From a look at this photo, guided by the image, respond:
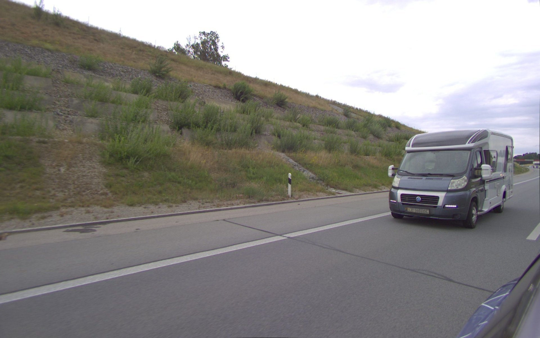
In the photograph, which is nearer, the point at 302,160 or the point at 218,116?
the point at 302,160

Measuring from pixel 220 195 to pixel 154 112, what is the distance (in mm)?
11043

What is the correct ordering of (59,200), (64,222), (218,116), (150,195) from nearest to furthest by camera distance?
(64,222) → (59,200) → (150,195) → (218,116)

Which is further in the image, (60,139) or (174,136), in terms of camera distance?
(174,136)

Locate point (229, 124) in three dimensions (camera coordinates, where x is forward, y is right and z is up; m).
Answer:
(21.25, -2.79, 2.99)

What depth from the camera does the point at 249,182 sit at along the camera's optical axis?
12.0 m

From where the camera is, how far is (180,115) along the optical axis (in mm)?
18689

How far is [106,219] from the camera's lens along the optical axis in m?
7.53

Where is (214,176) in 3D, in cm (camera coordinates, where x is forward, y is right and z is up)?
(1305, -243, -46)

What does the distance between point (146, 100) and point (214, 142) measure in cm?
580

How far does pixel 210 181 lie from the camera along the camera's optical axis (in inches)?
496

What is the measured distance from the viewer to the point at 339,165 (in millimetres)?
20641

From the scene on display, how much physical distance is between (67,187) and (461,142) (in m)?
12.1

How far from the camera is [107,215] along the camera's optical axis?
781 cm

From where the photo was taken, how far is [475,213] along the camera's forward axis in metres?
6.99

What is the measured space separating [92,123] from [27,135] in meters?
3.30

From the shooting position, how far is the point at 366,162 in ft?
79.9

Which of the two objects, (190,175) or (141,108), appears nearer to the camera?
(190,175)

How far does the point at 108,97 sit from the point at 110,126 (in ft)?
10.8

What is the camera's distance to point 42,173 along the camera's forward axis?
30.0 ft

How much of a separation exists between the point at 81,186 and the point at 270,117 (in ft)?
67.8

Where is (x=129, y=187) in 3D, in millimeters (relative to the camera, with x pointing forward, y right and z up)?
(10122, -4963, -741)

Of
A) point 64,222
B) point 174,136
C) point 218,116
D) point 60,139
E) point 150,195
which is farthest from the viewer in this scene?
point 218,116
